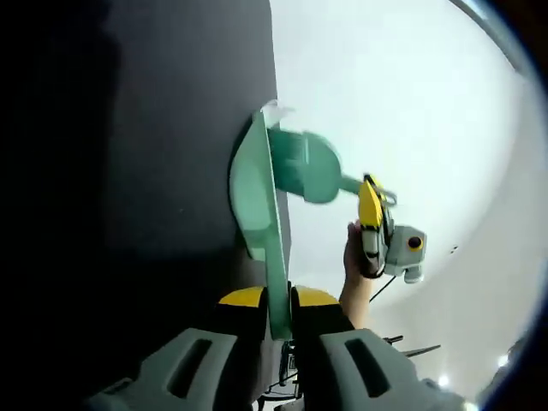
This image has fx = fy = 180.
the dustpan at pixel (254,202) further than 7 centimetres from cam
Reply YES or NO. YES
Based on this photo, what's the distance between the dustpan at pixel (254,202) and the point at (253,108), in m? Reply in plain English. The 3D distance between the dustpan at pixel (254,202) and the point at (253,108) comes to 0.15 metres.
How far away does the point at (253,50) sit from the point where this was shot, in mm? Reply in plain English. Measured from the camera, the point at (253,50) is 181 millimetres away.
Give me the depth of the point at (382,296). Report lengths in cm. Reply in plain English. The z-distance from the camera to the point at (382,296) is 151 centimetres.
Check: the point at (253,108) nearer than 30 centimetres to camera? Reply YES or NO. YES
